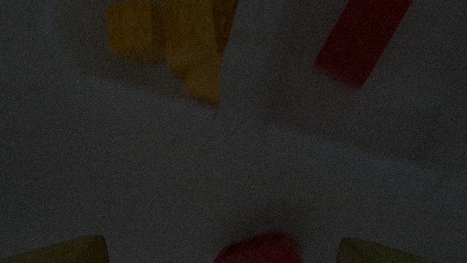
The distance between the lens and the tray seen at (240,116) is 0.171 m.
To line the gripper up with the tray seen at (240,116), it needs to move 0.010 m to the right.
